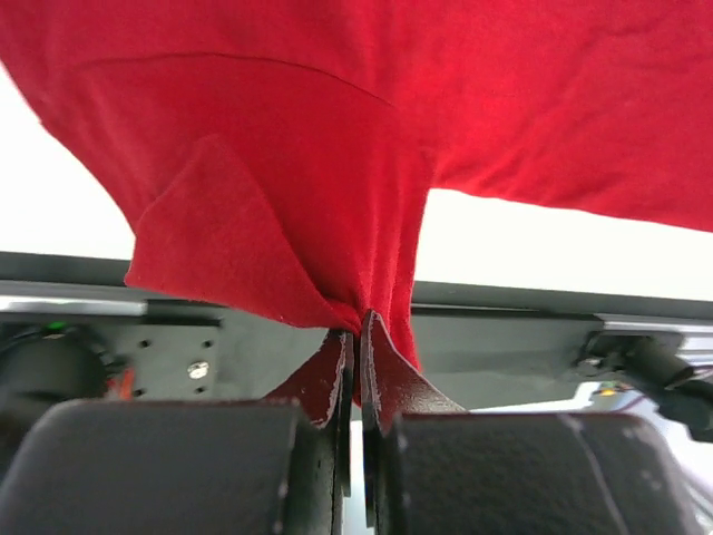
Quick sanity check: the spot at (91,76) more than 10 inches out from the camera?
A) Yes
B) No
B)

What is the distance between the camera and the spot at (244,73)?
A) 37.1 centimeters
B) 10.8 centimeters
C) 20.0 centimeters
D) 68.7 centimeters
C)

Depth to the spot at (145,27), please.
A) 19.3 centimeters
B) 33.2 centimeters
A)

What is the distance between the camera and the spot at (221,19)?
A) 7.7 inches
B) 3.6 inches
A)

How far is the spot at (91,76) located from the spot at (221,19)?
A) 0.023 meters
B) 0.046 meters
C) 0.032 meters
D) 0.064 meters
D)

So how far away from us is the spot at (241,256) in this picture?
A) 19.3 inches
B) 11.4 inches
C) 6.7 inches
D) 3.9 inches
C)

